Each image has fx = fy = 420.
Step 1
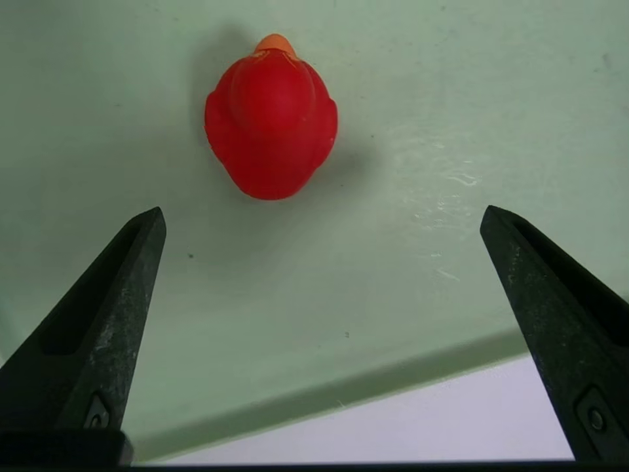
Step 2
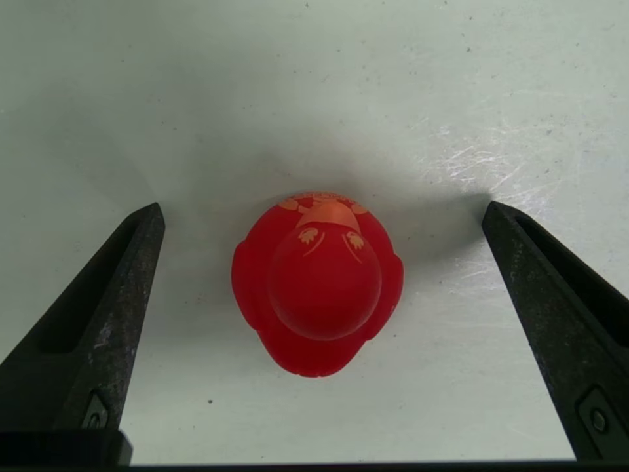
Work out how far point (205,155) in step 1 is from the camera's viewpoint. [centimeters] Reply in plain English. The distance from the camera to point (205,155) in step 1 is 16.4 cm.
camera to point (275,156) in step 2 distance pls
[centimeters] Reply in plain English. The camera sees point (275,156) in step 2 at a depth of 11.7 cm.
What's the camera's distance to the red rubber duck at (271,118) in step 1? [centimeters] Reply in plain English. The red rubber duck at (271,118) in step 1 sits 12.4 cm from the camera.
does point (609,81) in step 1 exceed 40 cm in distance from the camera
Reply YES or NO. NO
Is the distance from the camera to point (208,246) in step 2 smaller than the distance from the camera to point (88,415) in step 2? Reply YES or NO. NO
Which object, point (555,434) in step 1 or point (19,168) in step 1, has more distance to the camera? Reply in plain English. Between point (555,434) in step 1 and point (19,168) in step 1, the one lying at greater depth is point (555,434) in step 1.
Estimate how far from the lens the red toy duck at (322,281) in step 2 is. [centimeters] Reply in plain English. Along the camera's viewing axis, the red toy duck at (322,281) in step 2 is 8.7 cm out.
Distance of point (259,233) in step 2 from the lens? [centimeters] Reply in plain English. The range from the camera to point (259,233) in step 2 is 10.6 cm.
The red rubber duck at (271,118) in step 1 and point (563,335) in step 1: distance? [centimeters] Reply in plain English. The red rubber duck at (271,118) in step 1 and point (563,335) in step 1 sit about 9.1 cm from each other.
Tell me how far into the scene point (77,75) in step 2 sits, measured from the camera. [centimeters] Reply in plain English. The camera sees point (77,75) in step 2 at a depth of 10.7 cm.
